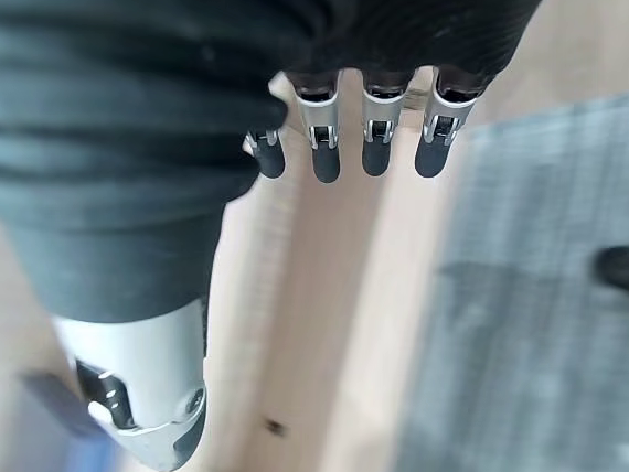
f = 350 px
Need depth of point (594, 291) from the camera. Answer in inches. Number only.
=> 20.3
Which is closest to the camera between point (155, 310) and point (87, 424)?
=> point (155, 310)
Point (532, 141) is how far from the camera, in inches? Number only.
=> 23.3
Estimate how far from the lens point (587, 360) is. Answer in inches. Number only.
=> 20.0
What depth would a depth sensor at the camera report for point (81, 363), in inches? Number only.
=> 2.4
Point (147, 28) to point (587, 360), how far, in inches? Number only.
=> 25.8
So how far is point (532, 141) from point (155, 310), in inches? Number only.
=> 26.9
